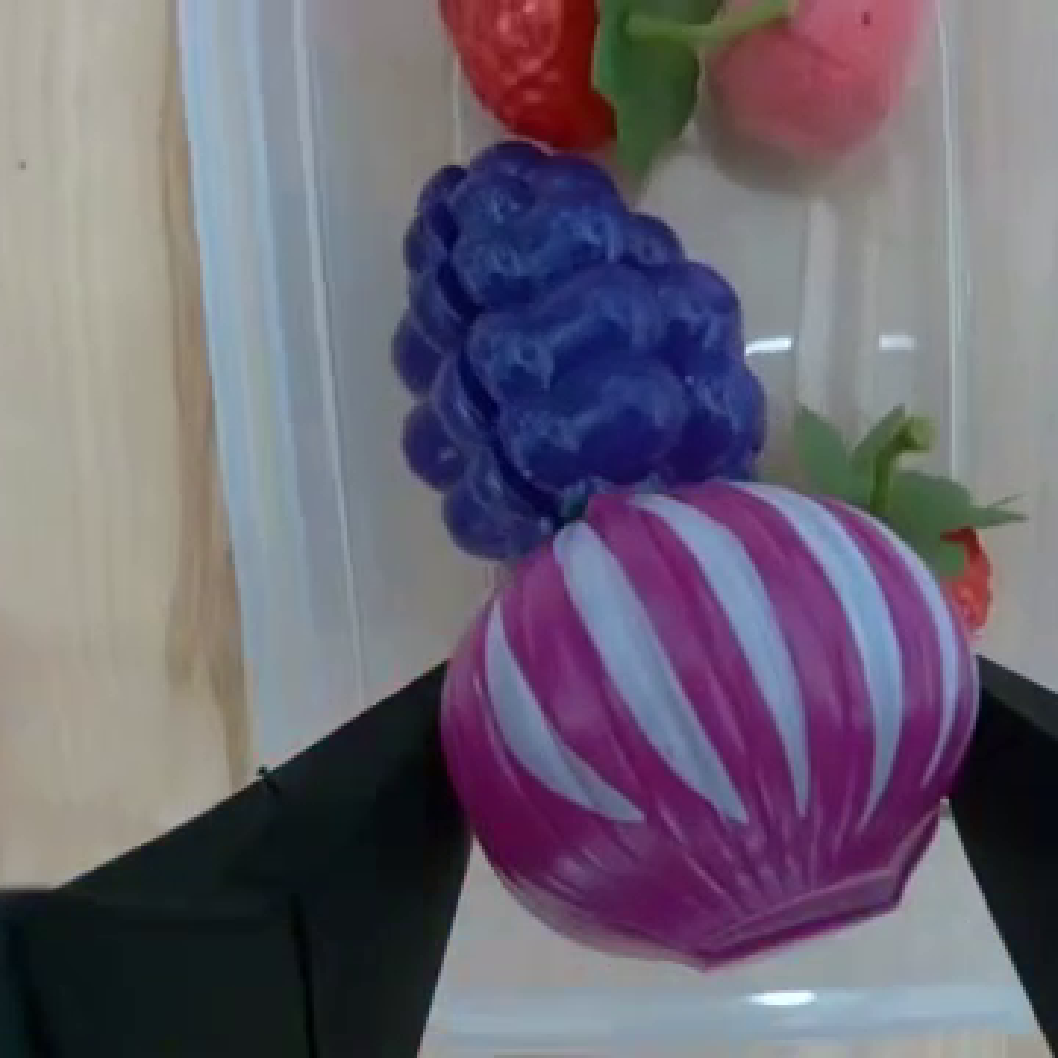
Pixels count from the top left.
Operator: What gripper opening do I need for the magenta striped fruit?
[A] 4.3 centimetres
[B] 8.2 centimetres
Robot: [A]
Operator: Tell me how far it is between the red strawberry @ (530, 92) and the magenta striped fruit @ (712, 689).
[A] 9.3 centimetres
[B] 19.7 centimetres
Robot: [A]
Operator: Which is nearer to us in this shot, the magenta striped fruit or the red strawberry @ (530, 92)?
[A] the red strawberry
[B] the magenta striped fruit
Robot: [B]
